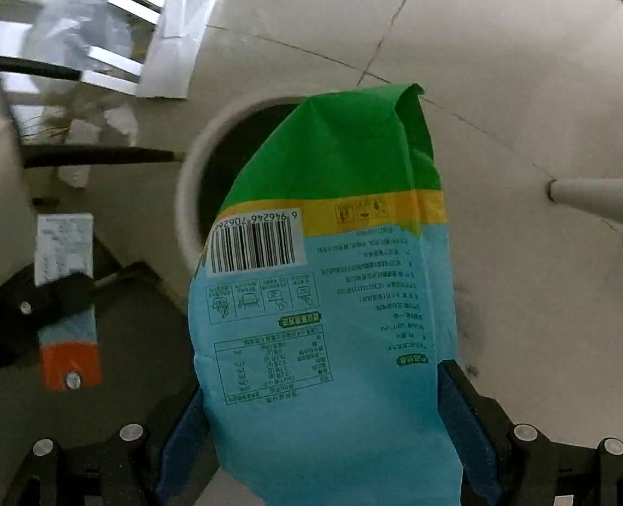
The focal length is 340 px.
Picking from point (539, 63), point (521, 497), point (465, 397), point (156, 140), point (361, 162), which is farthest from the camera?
point (156, 140)

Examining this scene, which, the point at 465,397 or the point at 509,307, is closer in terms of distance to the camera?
the point at 465,397

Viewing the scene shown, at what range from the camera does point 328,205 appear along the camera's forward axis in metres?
0.107

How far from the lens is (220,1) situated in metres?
0.535

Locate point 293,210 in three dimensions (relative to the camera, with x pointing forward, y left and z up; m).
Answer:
(0.107, 0.006, 0.013)

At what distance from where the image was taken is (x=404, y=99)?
0.111 meters

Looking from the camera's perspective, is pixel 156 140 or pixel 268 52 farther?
pixel 156 140

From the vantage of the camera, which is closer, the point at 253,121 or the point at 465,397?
the point at 465,397

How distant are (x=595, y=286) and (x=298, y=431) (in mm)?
622

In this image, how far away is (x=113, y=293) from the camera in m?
0.592

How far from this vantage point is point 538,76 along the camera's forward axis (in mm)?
416

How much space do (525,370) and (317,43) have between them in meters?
0.703

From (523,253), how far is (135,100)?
32.92 inches

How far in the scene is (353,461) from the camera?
0.316 ft

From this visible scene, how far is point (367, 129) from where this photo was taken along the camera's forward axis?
0.109 meters

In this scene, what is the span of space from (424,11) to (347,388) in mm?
611

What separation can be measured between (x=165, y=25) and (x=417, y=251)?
73.4 cm

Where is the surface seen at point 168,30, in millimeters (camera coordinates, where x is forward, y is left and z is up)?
(541, 301, 466)

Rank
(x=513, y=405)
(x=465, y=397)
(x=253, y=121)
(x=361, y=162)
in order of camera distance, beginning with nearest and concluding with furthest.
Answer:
(x=465, y=397) < (x=361, y=162) < (x=253, y=121) < (x=513, y=405)

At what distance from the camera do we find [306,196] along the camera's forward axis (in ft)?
0.353

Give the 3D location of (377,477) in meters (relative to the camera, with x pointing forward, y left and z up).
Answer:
(0.098, -0.023, -0.079)

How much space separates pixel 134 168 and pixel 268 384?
2.344ft

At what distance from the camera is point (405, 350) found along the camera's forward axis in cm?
10.1
